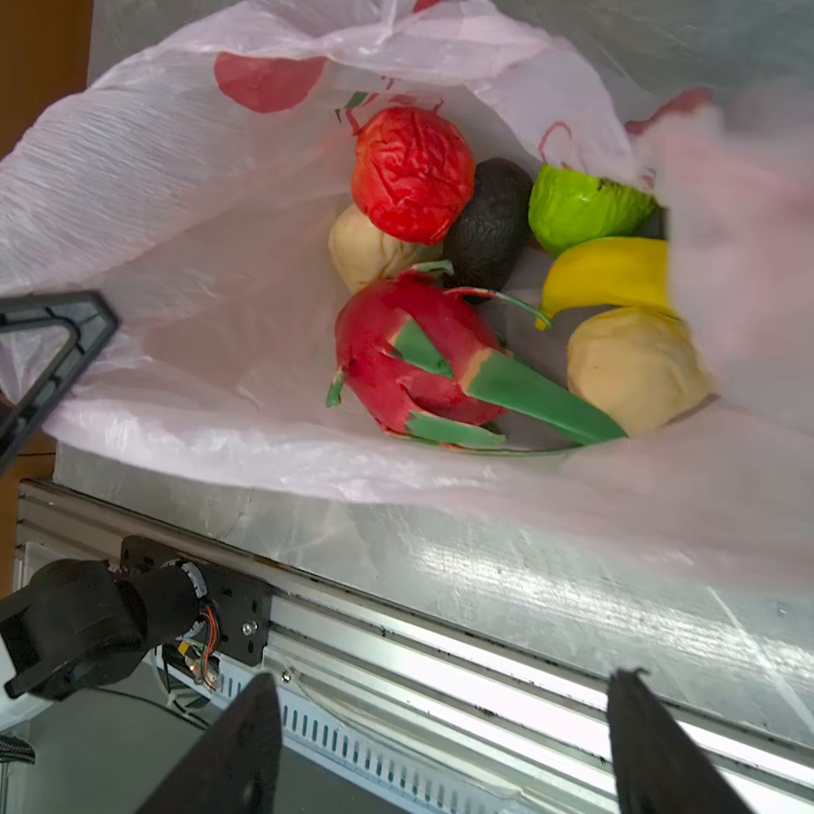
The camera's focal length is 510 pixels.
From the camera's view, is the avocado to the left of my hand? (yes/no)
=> No
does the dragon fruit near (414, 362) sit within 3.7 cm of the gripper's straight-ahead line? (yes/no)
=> Yes
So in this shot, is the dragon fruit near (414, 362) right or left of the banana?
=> Left
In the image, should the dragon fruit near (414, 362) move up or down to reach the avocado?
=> Up
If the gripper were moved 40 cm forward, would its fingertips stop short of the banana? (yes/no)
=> No
